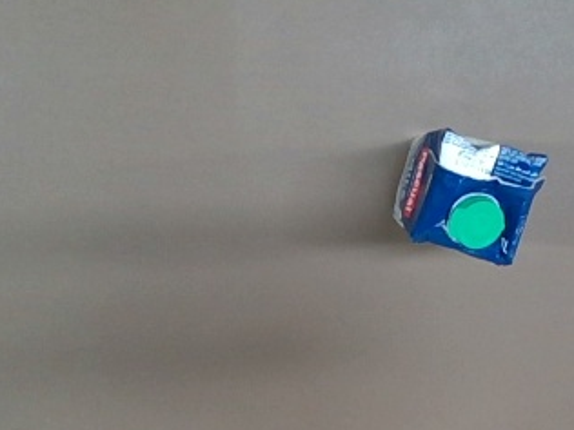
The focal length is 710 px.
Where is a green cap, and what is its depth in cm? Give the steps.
Location: (475, 222)
Edges: (464, 245), (490, 194)
Size in pixels = sqrt((490 - 464)^2 + (245 - 194)^2) = 57 px
Real size: about 3.3 cm
Distance from the camera = focal length * real size / size in pixels = 710 * 3.3 / 57 = 41.1 cm
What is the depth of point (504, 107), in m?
0.593
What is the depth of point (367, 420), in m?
0.661
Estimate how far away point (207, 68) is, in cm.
57.8
